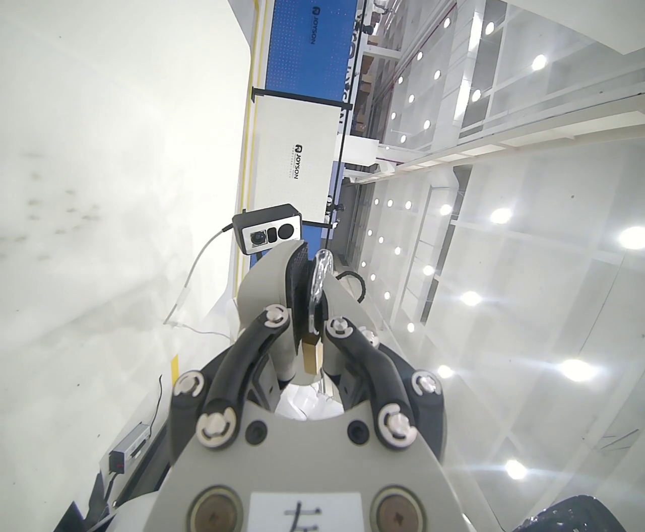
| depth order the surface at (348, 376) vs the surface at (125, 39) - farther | surface at (125, 39) |
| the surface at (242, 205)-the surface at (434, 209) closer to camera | surface at (242, 205) |
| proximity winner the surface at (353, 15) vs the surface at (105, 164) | surface at (105, 164) |
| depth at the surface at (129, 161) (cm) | 22.5 |
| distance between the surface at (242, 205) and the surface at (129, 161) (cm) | 293.1 |
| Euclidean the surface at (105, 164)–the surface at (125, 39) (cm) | 10.8 |
